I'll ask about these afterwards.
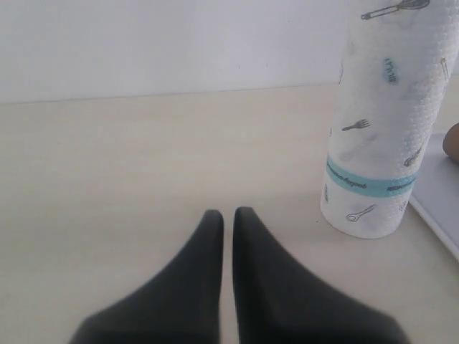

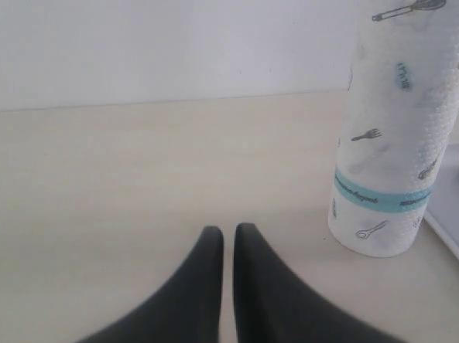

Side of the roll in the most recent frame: right.
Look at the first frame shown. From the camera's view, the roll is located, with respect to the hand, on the right.
